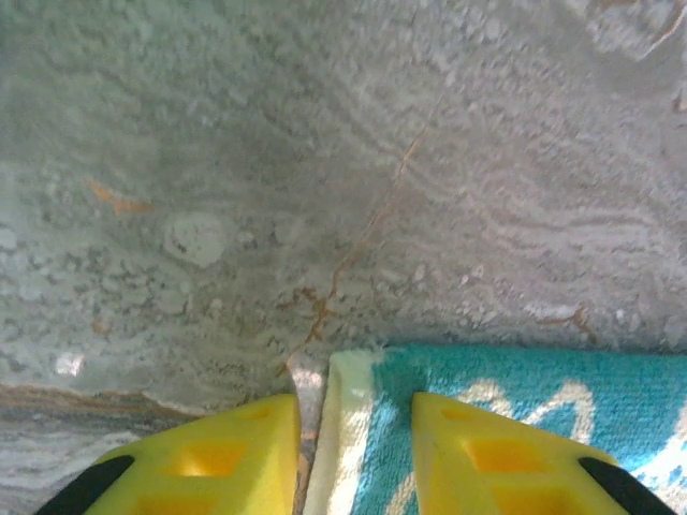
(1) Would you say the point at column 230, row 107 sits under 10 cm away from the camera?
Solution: yes
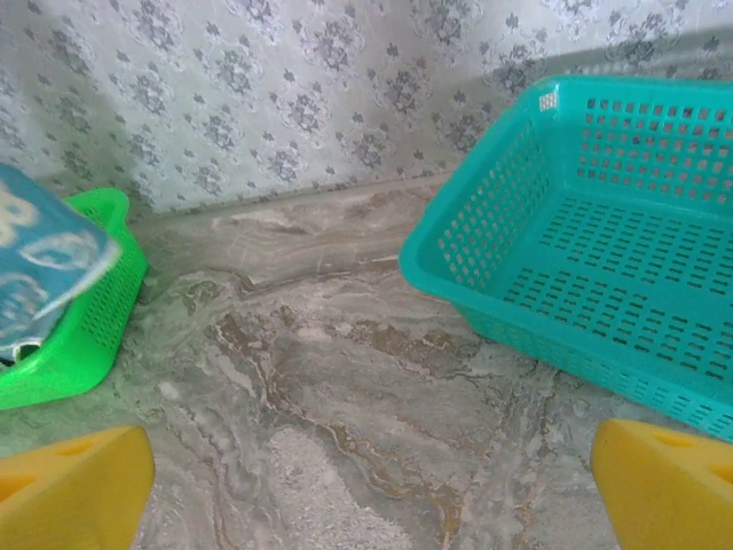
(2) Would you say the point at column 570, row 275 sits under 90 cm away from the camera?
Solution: yes
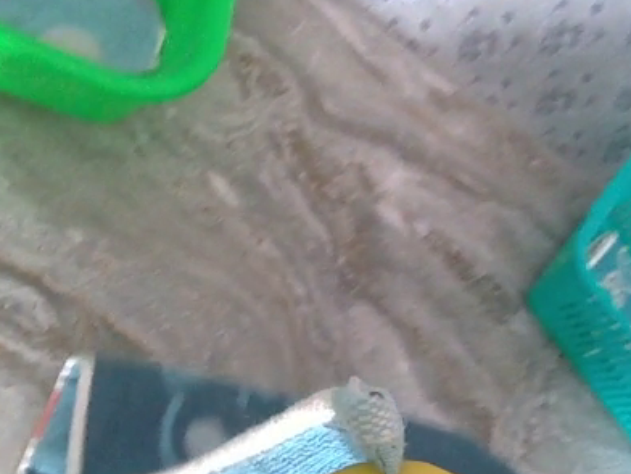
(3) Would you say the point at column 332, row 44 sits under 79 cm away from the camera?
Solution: yes
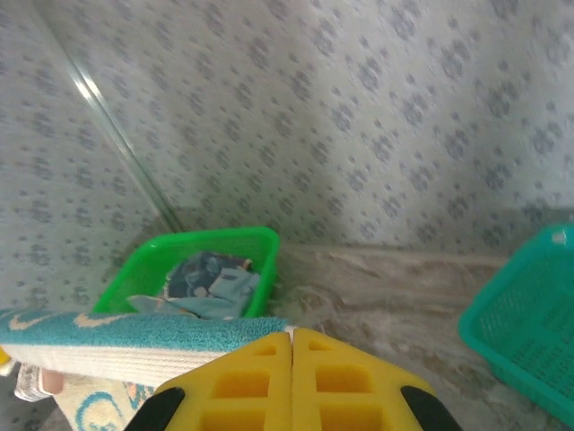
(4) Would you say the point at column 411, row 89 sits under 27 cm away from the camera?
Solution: no
